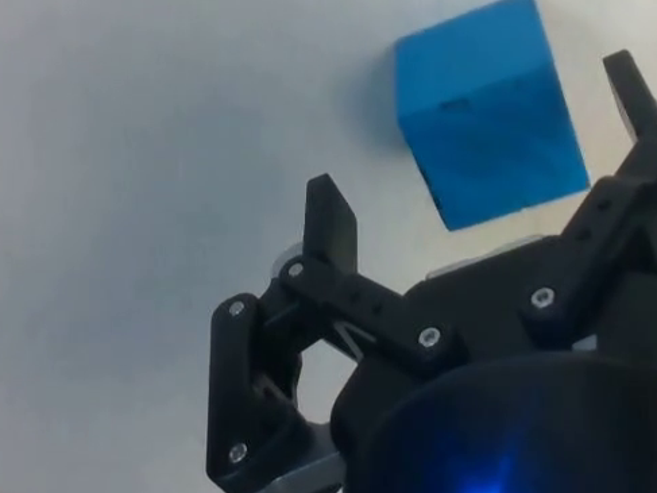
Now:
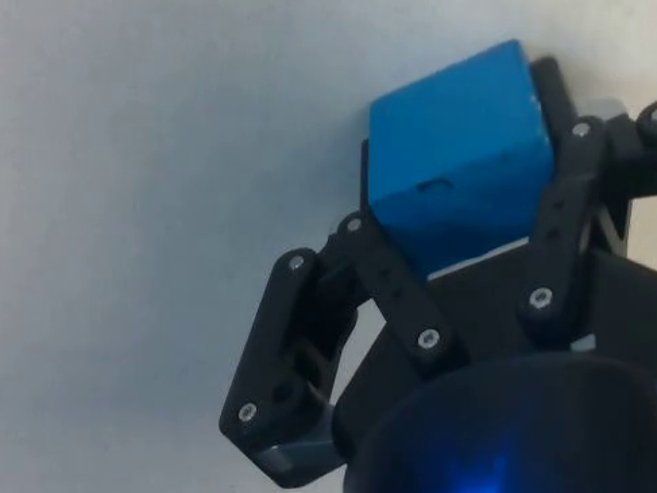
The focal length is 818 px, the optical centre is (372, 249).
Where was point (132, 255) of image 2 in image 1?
[180, 183]
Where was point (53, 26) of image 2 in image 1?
out of view
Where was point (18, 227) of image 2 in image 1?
[77, 153]
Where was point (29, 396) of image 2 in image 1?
[66, 323]
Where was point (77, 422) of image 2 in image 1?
[110, 351]
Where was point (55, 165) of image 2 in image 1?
[119, 92]
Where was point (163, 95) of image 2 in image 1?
[225, 27]
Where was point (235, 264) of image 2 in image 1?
[274, 194]
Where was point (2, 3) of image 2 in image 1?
out of view
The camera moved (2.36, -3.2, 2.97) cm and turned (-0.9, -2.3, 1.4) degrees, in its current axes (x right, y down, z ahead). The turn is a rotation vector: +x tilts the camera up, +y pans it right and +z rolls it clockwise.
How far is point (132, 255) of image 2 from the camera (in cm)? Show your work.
Same point in image 1: (180, 183)
Lens distortion: small
Corrected for the turn = (180, 183) rotated by (0.9, 2.3, -1.4) degrees = (212, 175)
Disparity in x = 212 - 132 = 80 px
Pixels from centre = 212 - 372 = -160 px
Depth = (focal length × move right - pixels from centre × move ahead) / disparity = (818 × 2.36 - (-160) × 2.97) / 80 = (1930.48 - (-475.2)) / 80 = 2405.68 / 80 = 30.1 cm
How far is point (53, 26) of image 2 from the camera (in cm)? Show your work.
Same point in image 1: out of view, so can't triangulate
Depth ≈ 24.2 cm
